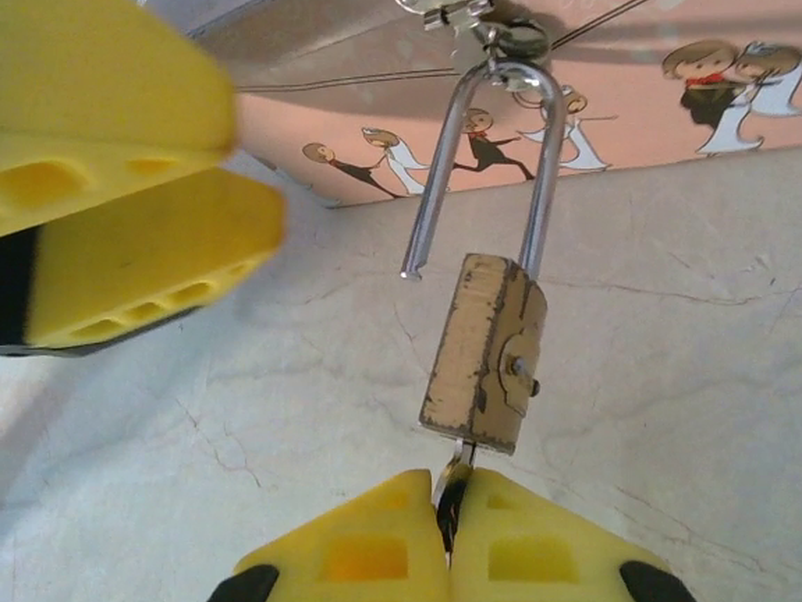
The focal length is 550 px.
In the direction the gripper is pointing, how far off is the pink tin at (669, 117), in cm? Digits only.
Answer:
6.8
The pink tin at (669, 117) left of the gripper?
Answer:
no
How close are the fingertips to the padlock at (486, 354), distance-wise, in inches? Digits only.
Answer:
1.1
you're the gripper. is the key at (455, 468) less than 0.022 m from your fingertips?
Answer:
yes
